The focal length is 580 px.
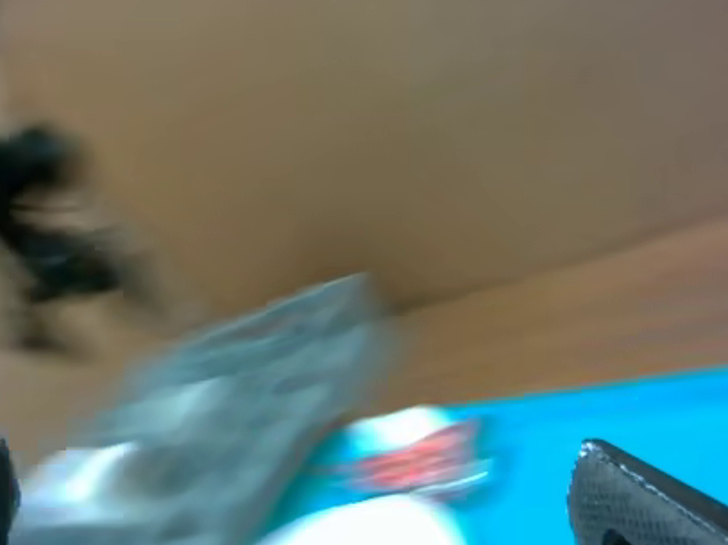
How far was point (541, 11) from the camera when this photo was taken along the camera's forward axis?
1.767ft

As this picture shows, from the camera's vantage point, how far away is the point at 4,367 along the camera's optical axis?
90.9cm

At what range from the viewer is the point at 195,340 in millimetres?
891

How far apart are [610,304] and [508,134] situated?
196 mm

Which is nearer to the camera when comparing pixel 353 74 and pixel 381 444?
pixel 381 444

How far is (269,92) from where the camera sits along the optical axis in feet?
2.323

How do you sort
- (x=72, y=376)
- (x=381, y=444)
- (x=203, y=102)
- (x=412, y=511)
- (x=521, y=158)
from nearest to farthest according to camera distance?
(x=412, y=511), (x=381, y=444), (x=521, y=158), (x=203, y=102), (x=72, y=376)

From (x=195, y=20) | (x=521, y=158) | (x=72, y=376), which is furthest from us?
(x=72, y=376)

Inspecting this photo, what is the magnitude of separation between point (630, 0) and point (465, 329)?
0.359 meters

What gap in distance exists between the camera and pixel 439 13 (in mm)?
574

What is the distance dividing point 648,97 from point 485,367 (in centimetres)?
28.8

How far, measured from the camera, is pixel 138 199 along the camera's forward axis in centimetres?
94.7

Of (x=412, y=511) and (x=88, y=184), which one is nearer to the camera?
(x=412, y=511)

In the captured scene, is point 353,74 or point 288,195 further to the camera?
point 288,195

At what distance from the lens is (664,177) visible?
0.586 m

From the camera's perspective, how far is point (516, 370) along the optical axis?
557 mm

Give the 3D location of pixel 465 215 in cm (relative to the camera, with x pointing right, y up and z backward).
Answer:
(11.7, 6.7, -69.8)

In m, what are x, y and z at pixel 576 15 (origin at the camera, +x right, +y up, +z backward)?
(0.186, 0.228, -0.530)

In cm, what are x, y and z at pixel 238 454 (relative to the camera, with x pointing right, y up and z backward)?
(-11.6, -16.8, -53.0)

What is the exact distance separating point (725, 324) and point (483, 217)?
0.285 m

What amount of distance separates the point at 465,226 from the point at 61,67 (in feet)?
2.156

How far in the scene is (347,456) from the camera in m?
0.562

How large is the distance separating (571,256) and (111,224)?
0.778 meters
